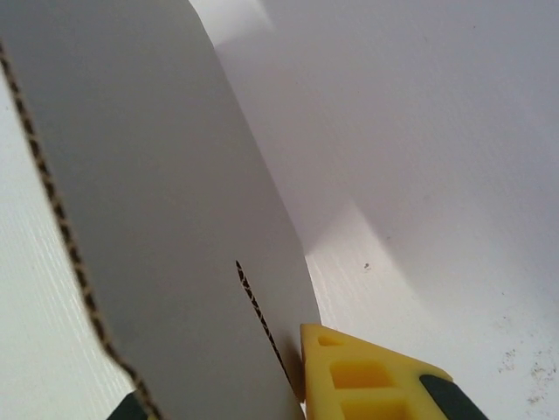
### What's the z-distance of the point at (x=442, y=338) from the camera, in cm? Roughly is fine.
18

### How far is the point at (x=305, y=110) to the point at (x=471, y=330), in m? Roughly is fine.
0.16

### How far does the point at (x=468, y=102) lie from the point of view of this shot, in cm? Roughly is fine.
19

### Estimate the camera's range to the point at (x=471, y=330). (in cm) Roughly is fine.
18

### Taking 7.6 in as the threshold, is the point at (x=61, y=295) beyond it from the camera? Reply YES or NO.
YES.

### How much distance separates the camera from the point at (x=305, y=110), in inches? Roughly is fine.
8

